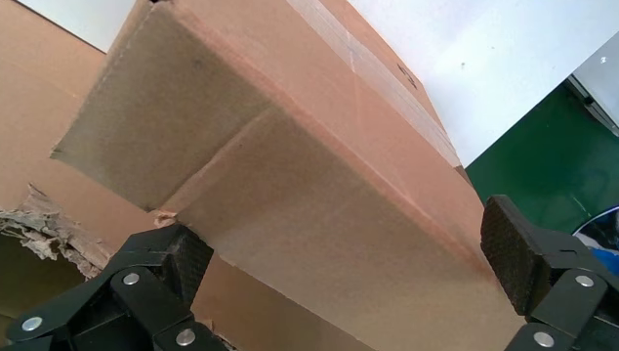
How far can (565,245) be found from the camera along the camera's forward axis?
12.0 cm

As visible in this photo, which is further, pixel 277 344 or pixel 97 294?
pixel 277 344

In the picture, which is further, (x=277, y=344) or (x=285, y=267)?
(x=277, y=344)

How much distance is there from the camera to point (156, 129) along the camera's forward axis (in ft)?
0.377

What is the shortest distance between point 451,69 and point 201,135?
0.989 feet

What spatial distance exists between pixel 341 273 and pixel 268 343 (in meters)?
0.126

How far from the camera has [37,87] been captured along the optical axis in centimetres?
27.7

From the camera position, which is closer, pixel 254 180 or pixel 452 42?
pixel 254 180

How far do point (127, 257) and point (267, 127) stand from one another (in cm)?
5.2

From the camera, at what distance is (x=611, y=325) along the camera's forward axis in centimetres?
9.5

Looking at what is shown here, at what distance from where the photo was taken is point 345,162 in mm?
120

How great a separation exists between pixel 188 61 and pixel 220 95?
0.011 meters

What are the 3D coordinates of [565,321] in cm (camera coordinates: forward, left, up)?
(8.7, -5.4, -3.1)

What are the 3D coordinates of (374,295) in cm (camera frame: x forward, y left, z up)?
(15.0, -2.3, -4.3)

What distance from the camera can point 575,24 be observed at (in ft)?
1.112

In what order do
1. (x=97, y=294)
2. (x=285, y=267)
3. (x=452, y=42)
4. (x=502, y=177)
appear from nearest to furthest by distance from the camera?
(x=97, y=294), (x=285, y=267), (x=452, y=42), (x=502, y=177)

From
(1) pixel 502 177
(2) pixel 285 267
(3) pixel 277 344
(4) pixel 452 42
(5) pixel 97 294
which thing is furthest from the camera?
(1) pixel 502 177

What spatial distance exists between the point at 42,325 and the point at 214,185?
5.3cm

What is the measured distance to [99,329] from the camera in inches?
3.85

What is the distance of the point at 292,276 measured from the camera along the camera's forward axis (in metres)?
0.145

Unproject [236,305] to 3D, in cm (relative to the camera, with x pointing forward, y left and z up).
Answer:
(25.0, 4.3, -7.7)

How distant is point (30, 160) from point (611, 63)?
82.3 cm

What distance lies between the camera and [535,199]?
4.047ft
